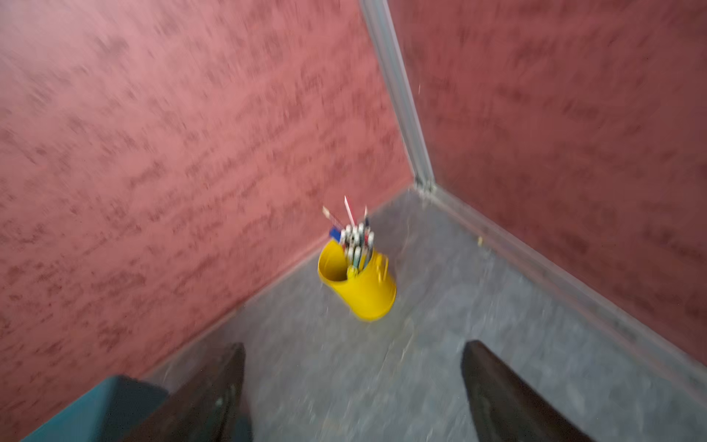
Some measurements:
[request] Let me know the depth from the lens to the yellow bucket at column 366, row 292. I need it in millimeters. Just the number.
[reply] 380
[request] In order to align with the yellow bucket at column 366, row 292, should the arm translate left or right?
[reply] right
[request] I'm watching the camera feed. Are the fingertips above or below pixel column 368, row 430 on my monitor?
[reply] above
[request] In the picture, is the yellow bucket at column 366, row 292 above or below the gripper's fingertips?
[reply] above
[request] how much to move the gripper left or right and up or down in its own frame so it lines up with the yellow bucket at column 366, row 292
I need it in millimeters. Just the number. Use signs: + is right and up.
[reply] (25, -178)
